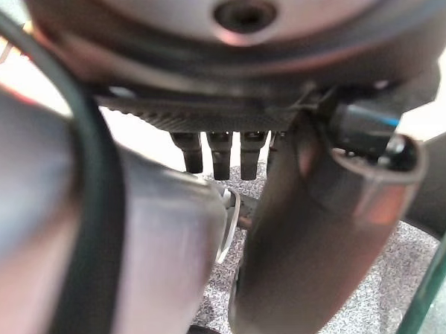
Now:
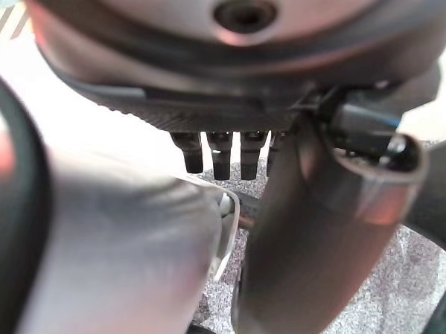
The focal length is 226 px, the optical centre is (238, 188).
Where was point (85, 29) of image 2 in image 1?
on the gripper
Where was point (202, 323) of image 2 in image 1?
[208, 324]
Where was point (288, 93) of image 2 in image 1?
on the gripper
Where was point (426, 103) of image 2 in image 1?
on the gripper
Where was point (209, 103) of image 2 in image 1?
on the gripper
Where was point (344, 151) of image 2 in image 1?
on the gripper
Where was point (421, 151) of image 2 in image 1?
on the gripper
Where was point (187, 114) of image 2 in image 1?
on the gripper
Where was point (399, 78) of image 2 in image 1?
on the gripper
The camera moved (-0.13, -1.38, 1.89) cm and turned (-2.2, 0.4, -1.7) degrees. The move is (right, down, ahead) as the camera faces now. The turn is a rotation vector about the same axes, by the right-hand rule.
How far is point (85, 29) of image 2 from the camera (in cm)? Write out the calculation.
Match in image 1: it moves with the camera, so can't triangulate
Estimated depth ≈ 4.4 cm
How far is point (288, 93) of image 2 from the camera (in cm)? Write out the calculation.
Match in image 1: it moves with the camera, so can't triangulate
Estimated depth ≈ 5.5 cm
